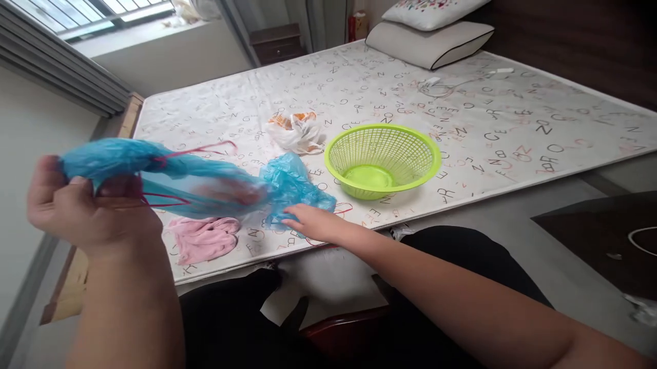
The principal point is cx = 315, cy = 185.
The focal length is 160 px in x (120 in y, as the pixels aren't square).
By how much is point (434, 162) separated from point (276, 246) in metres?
0.524

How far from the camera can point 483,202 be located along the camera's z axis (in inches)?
41.52

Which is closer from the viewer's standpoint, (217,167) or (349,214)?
(217,167)

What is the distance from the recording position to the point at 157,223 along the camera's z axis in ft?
0.775

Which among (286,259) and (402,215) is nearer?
(402,215)

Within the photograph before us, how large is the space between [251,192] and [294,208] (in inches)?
5.82

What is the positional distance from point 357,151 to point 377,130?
0.327 feet

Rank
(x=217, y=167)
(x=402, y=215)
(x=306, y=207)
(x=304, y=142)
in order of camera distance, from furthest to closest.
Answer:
(x=304, y=142) → (x=402, y=215) → (x=217, y=167) → (x=306, y=207)

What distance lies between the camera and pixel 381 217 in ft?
1.666

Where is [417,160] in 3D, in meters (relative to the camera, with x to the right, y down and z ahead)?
(0.275, -0.088, 0.429)

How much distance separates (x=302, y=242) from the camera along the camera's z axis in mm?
494

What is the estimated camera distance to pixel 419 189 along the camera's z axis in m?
0.534

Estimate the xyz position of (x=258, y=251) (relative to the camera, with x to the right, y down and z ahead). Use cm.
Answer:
(-18.4, 28.1, 51.1)

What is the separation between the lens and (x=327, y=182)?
593 mm

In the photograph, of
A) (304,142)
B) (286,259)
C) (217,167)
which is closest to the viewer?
(217,167)

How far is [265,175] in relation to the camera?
54.0cm

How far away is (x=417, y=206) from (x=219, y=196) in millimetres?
575

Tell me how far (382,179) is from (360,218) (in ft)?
0.645

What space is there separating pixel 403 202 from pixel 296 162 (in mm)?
394

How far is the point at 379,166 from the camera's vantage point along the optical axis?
0.572 metres

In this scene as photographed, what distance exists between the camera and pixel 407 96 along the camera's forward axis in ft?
2.495

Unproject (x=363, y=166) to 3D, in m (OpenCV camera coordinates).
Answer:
(0.182, -0.096, 0.600)

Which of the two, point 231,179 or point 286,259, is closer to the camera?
point 231,179
